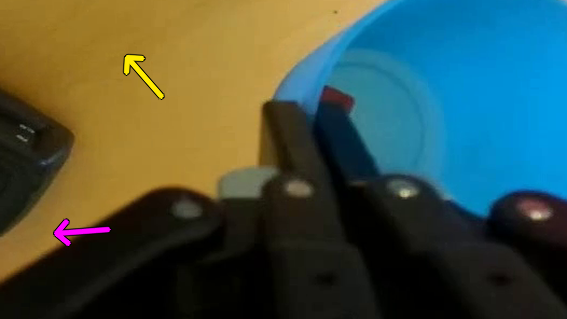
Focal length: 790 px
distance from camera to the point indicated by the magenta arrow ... 0.327m
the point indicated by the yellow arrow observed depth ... 0.314m
